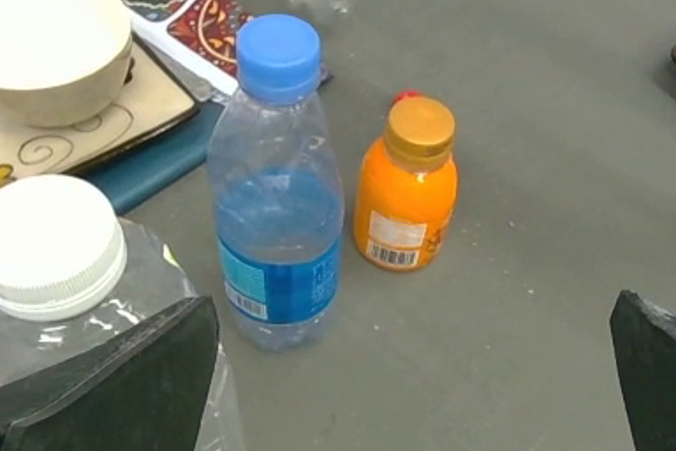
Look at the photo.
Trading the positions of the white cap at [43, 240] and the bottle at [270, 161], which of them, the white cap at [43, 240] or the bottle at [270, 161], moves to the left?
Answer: the bottle
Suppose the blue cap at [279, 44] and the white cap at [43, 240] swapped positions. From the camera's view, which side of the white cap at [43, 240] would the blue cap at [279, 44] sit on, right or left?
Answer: left
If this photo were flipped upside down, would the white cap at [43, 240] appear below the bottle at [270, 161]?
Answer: no
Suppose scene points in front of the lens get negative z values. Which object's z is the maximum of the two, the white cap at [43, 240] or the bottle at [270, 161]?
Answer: the white cap
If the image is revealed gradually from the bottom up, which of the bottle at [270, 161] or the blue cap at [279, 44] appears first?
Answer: the bottle
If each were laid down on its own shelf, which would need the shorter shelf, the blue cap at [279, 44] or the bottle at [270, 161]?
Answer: the blue cap
